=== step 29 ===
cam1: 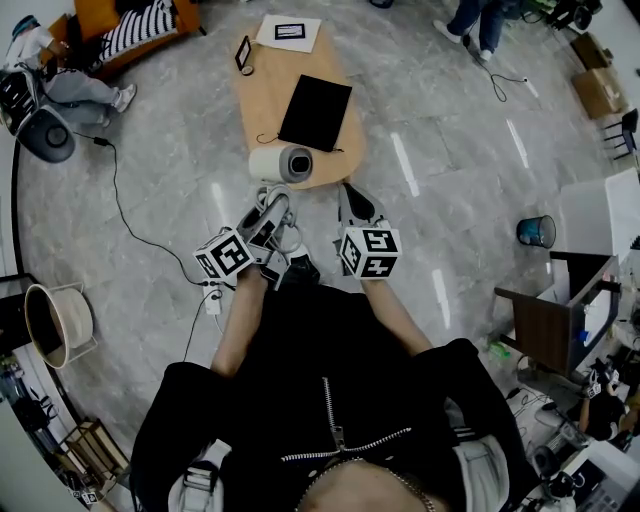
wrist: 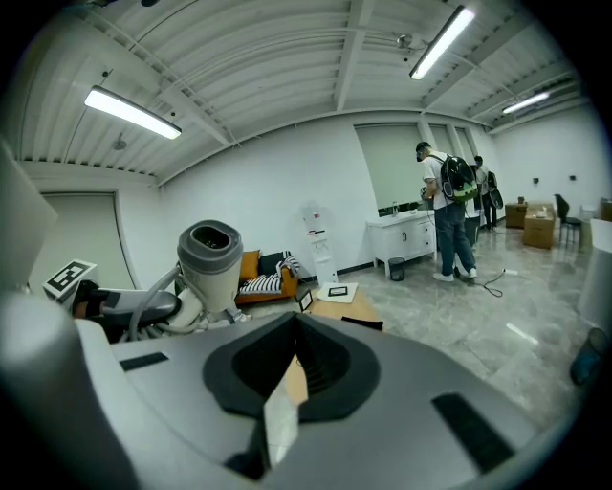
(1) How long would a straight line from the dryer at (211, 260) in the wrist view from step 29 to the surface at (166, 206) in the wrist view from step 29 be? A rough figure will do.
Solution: Approx. 3.6 metres.
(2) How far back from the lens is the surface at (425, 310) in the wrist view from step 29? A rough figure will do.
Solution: Approx. 1.0 metres.
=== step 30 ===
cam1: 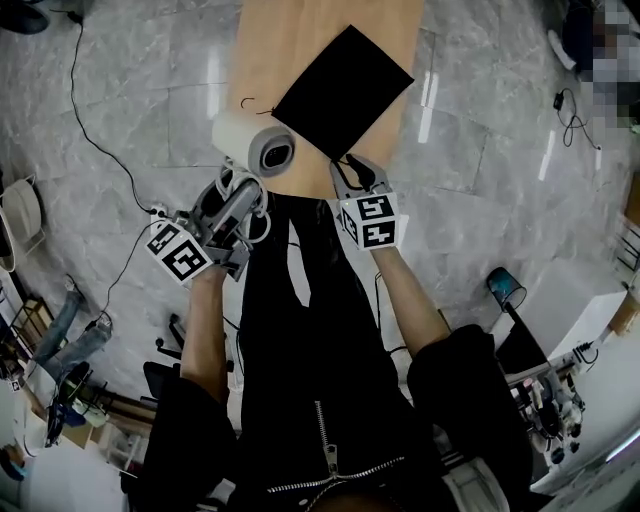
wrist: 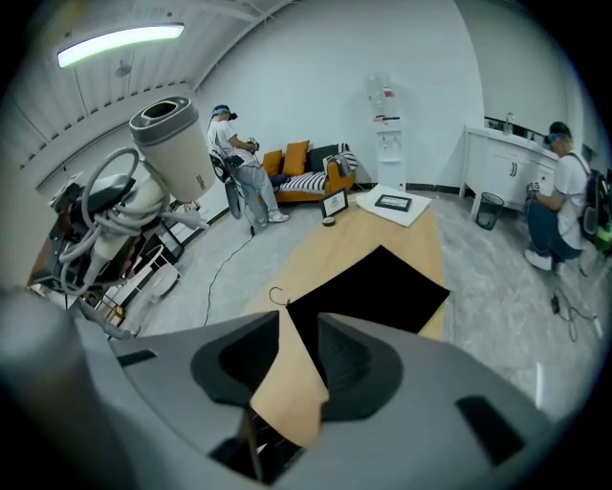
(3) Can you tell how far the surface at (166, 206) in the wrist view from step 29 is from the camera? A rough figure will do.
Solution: Approx. 2.3 metres.
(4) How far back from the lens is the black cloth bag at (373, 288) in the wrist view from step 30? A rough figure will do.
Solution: Approx. 0.3 metres.
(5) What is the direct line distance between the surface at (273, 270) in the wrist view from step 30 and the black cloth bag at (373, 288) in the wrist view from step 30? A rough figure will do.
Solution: Approx. 0.9 metres.
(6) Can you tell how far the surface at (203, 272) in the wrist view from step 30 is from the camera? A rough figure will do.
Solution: Approx. 1.5 metres.
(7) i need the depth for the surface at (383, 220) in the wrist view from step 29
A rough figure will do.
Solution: Approx. 1.9 metres.
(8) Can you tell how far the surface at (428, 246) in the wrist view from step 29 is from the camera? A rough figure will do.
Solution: Approx. 1.7 metres.
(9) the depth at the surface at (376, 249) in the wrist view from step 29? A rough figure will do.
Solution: Approx. 2.1 metres.
